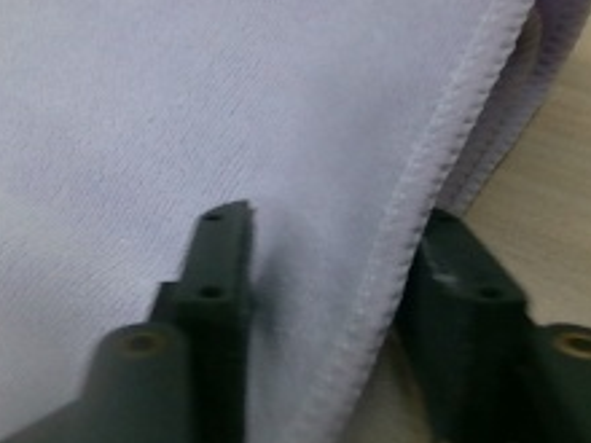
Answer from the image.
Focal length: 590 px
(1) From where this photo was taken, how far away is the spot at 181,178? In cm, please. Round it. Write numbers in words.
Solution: Eleven centimetres.
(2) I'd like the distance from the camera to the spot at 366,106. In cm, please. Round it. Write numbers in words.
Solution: Nine centimetres.
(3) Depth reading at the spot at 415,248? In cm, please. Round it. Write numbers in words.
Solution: Eight centimetres.
